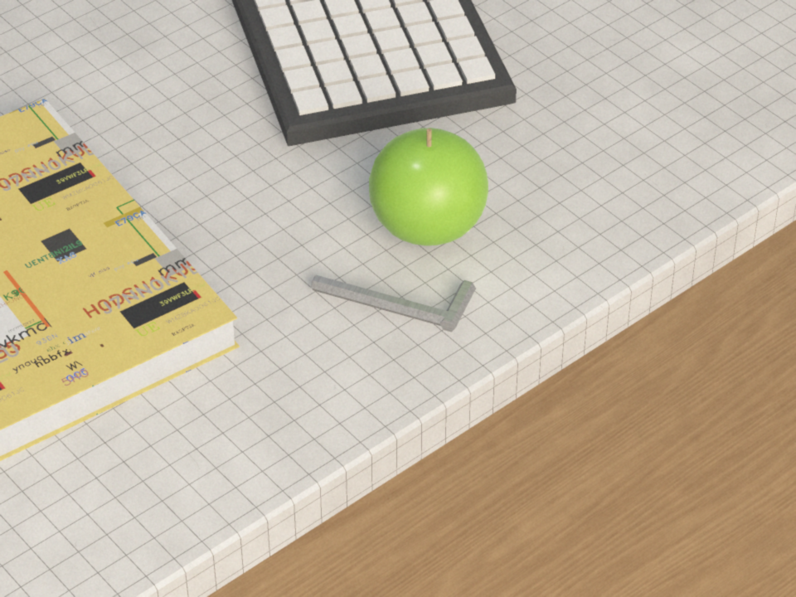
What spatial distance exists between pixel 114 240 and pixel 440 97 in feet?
0.673

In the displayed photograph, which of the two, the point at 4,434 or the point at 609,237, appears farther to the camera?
the point at 609,237

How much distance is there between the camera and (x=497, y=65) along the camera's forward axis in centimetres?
122.8

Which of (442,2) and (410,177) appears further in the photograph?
(442,2)

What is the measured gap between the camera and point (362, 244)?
3.767ft

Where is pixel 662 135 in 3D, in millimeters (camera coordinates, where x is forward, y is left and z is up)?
(1208, -144, 89)

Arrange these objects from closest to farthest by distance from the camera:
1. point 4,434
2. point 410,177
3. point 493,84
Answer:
1. point 4,434
2. point 410,177
3. point 493,84

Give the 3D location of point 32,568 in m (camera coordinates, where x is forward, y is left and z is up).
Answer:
(1.000, 0.165, -0.122)

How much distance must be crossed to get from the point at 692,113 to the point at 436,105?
0.466ft

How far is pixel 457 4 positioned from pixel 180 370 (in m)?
0.304

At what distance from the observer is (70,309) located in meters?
1.085

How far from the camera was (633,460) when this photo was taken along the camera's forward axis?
6.916ft

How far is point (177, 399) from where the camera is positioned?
107.2cm

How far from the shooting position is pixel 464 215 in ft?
3.666

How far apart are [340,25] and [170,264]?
213mm

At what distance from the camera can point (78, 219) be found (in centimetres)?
113.1

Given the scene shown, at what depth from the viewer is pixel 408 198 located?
110.9 centimetres
